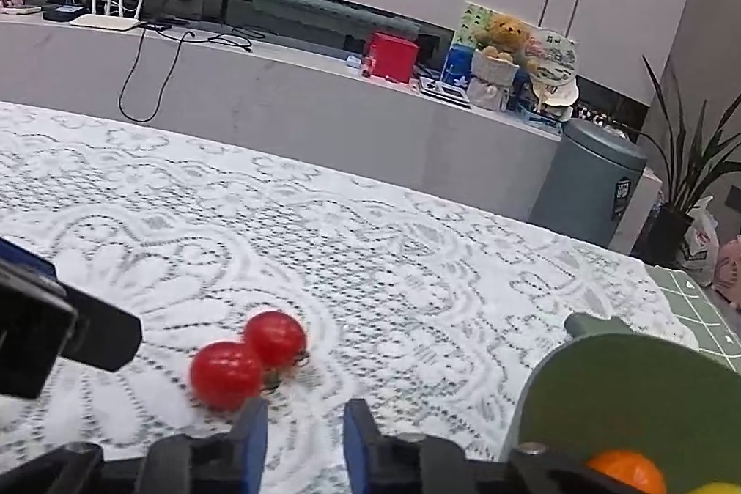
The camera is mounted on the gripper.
width of the red cherry tomato near (223, 371)? -> About 3 centimeters.
How far is the green bucket from me, looking through this camera? -> About 20 centimeters.
How far does the camera sit from the red cherry tomato near (223, 371)? -> About 23 centimeters.
